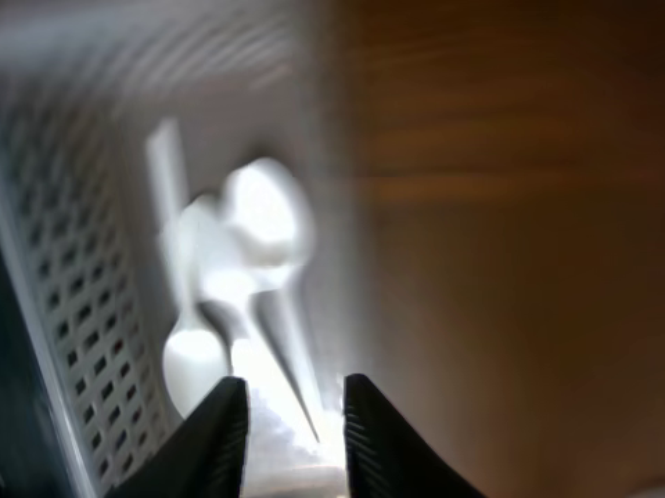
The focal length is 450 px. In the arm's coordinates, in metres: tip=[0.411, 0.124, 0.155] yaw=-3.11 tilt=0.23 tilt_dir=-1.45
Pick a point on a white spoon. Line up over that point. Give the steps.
White spoon: pixel (269, 220)
Where the gripper would land: (295, 252)
Gap right in the image ≈ -0.014 m
Gap up in the image ≈ 0.018 m
Image right, in the arm's axes = (cos(yaw), sin(yaw)) = (cos(-3.11), sin(-3.11)) = (-1.000, -0.032)
Image up, in the arm's axes = (-sin(yaw), cos(yaw)) = (0.032, -1.000)
Move = gap right × image right + gap up × image up = -0.014 × (-1.000, -0.032) + 0.018 × (0.032, -1.000) = (0.015, -0.018) m
New position = tip + move = (0.411, 0.124) + (0.015, -0.018) = (0.426, 0.106) m
Length of the move = √(0.015² + (-0.018)²) = 0.023 m
Lined up already (within 0.02 m)? 0.023 ≥ 0.02, so no
